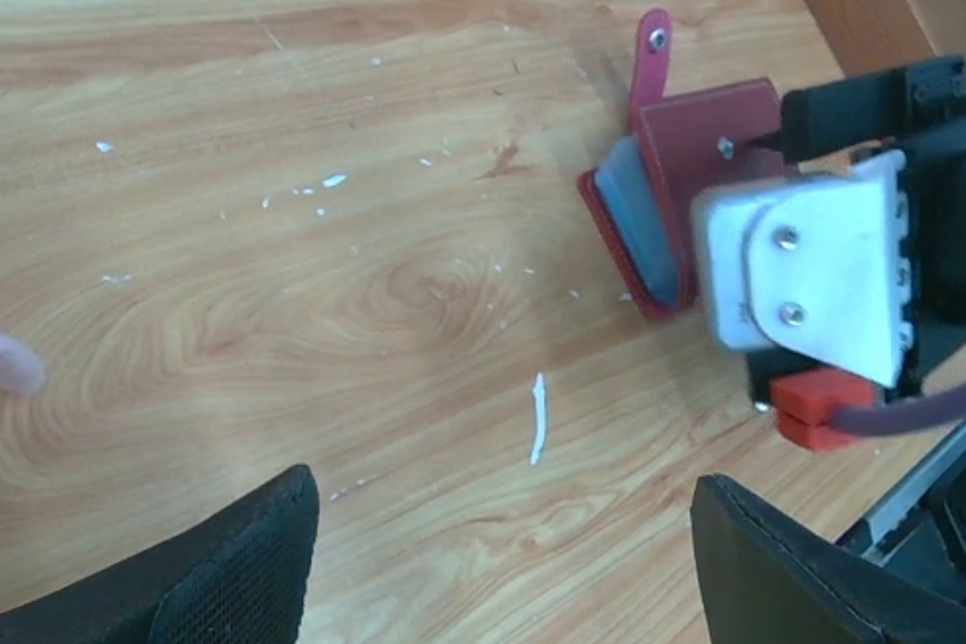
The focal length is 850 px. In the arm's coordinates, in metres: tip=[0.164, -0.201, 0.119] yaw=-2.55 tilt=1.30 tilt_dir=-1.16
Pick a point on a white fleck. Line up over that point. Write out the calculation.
White fleck: at (541, 390)
Spot straight below the gripper: (288, 567)
Error right in the image ≈ 0.084 m
Error up in the image ≈ 0.071 m
Image right, in the arm's axes = (cos(yaw), sin(yaw)) = (cos(-2.55), sin(-2.55)) = (-0.830, -0.558)
Image up, in the arm's axes = (-sin(yaw), cos(yaw)) = (0.558, -0.830)
Move = error right × image right + error up × image up = 0.084 × (-0.830, -0.558) + 0.071 × (0.558, -0.830) = (-0.030, -0.106) m
New position = tip + move = (0.164, -0.201) + (-0.030, -0.106) = (0.134, -0.307) m
Length of the move = √((-0.030)² + (-0.106)²) = 0.110 m
Lined up before the move (within 0.02 m)? 0.110 ≥ 0.02, so no
